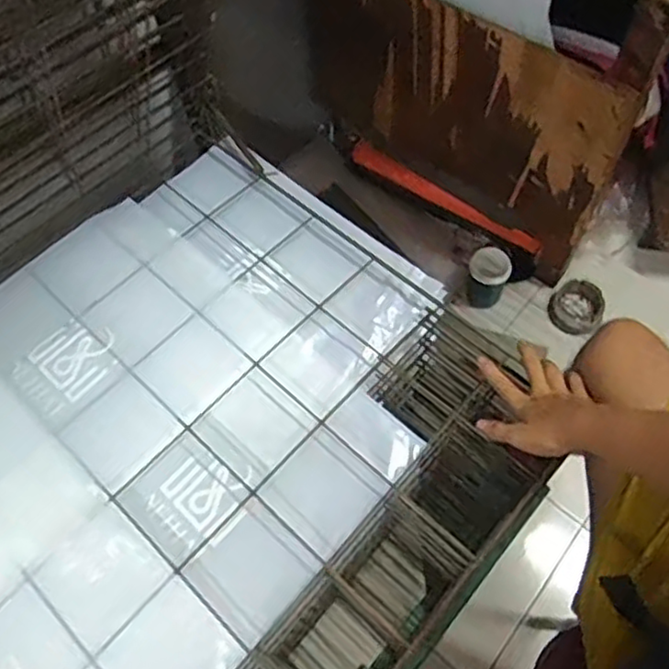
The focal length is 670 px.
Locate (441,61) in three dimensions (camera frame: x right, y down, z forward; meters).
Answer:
(0.169, -0.431, 1.014)

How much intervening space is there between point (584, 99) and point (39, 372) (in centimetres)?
75.7

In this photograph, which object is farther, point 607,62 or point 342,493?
point 607,62

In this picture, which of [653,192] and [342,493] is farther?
[653,192]

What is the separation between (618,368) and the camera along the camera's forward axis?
0.67 m

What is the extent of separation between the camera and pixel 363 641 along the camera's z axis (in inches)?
40.39

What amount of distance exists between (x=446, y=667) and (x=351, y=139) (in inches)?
36.49

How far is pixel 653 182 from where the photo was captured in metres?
1.16

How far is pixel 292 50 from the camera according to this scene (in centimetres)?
120.5

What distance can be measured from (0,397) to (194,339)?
20.9 cm

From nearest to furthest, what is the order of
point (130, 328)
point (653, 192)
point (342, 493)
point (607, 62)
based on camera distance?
1. point (342, 493)
2. point (130, 328)
3. point (607, 62)
4. point (653, 192)

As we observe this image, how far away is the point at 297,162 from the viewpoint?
1.41 meters

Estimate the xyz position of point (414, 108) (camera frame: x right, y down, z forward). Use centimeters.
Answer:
(14.0, -39.8, 114.3)

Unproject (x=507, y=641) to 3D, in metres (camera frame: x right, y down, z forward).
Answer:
(0.258, 0.454, 1.018)

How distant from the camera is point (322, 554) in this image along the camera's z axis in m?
0.68

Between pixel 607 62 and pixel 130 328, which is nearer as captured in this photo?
pixel 130 328

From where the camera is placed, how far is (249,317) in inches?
31.59

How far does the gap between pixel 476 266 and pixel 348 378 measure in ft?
1.74

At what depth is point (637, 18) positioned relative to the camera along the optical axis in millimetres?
747

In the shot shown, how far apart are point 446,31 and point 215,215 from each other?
44.3 centimetres

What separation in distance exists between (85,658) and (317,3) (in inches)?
38.32

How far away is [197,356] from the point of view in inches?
30.62

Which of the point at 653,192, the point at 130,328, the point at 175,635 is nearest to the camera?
the point at 175,635
